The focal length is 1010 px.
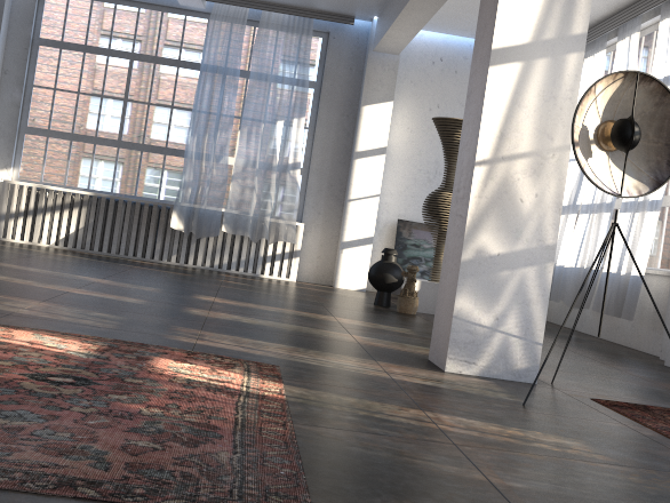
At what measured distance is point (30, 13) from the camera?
577 inches

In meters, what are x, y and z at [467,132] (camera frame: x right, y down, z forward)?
(0.87, -0.78, 6.62)

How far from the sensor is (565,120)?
629cm

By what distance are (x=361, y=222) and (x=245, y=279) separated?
223 centimetres

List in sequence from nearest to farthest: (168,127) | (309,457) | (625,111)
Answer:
1. (309,457)
2. (625,111)
3. (168,127)

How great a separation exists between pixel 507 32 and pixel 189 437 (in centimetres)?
384

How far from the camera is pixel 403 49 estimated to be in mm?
14141

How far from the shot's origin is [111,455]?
9.61 ft

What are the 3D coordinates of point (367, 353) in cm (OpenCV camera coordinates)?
(21, 67, 662)

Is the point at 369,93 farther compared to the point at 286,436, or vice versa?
the point at 369,93

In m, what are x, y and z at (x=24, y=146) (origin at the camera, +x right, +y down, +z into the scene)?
(-4.51, -1.52, 14.67)

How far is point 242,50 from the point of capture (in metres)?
14.9

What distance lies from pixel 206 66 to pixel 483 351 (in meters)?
9.46

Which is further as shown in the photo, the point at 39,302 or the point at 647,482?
the point at 39,302

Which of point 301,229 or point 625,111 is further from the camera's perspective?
point 301,229

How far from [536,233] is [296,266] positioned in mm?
8655

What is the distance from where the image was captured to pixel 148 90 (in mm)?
14806

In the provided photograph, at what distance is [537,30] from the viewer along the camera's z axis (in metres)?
6.26

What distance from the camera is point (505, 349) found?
6.29m

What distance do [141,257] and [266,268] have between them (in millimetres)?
1809

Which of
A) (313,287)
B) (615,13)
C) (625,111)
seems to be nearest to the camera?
(625,111)

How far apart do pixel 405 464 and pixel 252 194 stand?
11.1 metres

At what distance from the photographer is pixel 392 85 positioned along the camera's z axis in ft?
48.4
